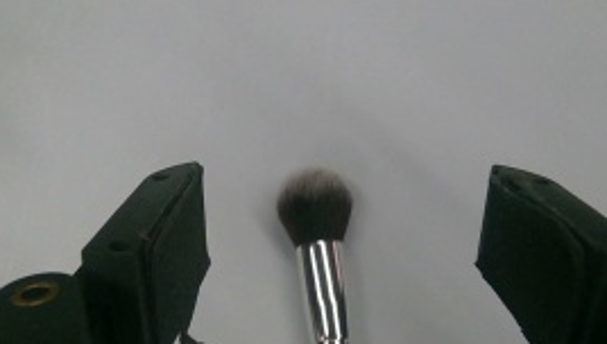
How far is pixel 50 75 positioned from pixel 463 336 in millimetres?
243

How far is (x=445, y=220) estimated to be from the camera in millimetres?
230

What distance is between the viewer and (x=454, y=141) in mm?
246

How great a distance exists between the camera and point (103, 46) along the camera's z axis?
0.270 metres

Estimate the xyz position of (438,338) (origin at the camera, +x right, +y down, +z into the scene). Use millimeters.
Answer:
(58, 72, 209)

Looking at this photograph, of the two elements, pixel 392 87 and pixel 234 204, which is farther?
pixel 392 87

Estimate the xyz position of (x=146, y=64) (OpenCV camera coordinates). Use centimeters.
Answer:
(-8.4, -5.7, 26.5)

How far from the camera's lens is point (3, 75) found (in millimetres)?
263

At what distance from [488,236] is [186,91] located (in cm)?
19.5

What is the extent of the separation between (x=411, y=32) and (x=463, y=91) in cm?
4.5

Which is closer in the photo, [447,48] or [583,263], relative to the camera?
[583,263]

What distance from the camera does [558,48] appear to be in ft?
0.876

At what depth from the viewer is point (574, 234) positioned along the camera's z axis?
0.074 meters

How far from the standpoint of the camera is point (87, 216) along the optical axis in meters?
0.232

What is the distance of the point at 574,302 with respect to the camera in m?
0.072

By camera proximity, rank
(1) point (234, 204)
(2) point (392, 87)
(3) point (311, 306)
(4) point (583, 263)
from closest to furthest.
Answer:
(4) point (583, 263)
(3) point (311, 306)
(1) point (234, 204)
(2) point (392, 87)

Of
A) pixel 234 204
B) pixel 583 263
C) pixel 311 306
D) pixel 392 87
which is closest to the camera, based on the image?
pixel 583 263

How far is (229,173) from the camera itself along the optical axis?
0.241 meters

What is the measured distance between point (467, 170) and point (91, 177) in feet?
0.601

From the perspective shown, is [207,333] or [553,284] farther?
[207,333]

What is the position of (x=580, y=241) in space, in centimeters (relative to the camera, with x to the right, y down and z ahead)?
(4.1, 1.0, 7.2)

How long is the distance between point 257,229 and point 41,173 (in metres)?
0.111
